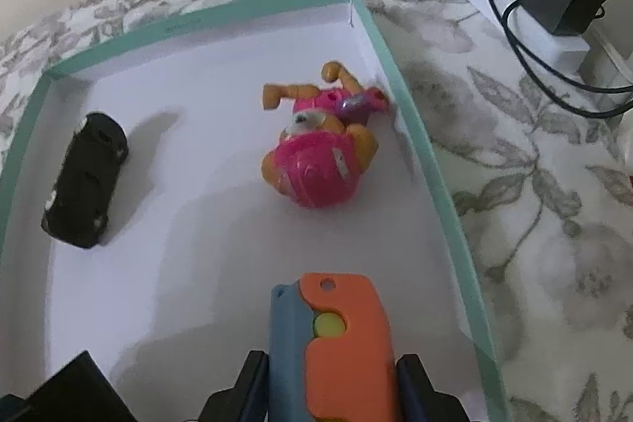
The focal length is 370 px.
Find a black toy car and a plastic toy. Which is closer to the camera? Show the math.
Black toy car: pixel (76, 207), depth ≈ 14.1 cm
Plastic toy: pixel (334, 403), depth ≈ 10.0 cm
Comparison: 10.0 < 14.1
Closer: plastic toy
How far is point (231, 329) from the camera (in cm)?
14.5
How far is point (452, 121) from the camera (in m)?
0.183
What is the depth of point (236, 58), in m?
0.200
